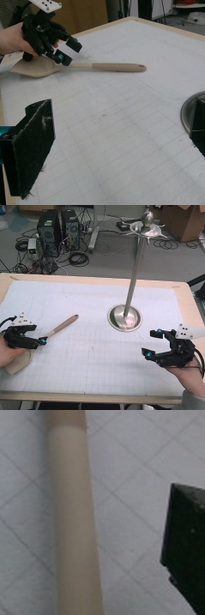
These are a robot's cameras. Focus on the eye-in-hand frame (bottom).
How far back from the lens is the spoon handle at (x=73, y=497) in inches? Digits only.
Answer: 5.6
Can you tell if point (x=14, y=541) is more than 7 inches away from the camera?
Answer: No.
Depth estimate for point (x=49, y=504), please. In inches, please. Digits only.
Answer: 5.5
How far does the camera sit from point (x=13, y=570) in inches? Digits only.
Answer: 4.9
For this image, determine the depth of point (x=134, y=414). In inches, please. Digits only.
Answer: 6.6
